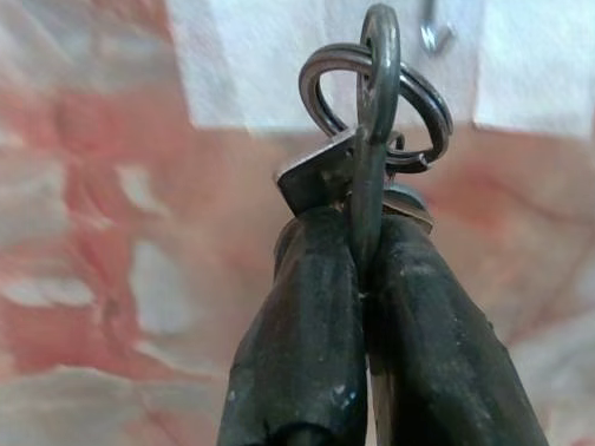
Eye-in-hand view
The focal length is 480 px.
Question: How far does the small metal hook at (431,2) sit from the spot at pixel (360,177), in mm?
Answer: The distance is about 64 mm.

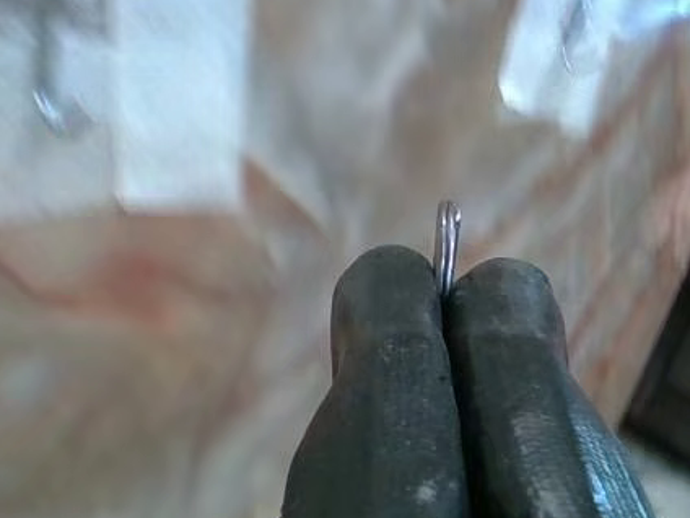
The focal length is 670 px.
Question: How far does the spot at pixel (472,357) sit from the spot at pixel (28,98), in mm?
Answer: The distance is about 101 mm.

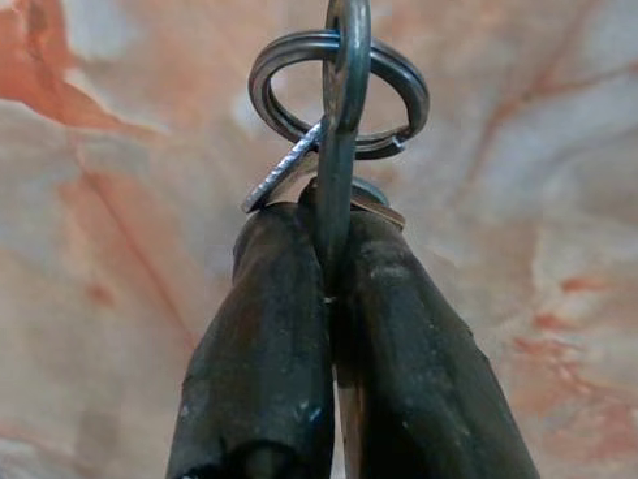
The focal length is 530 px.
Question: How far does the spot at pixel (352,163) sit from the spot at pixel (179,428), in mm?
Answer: The distance is about 43 mm.

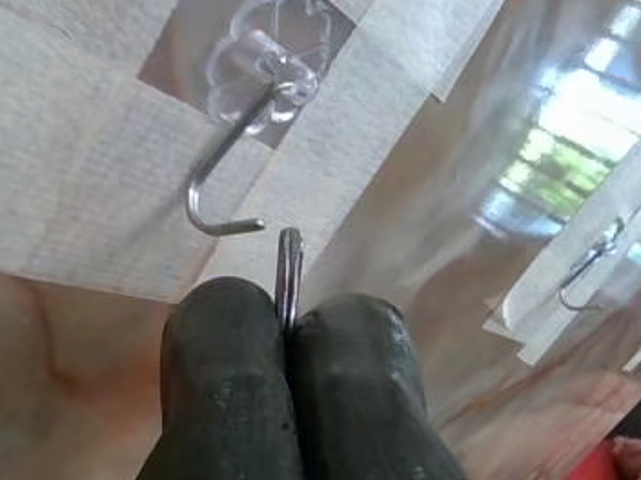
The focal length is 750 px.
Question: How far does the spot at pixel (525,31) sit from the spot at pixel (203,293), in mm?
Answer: The distance is about 106 mm.

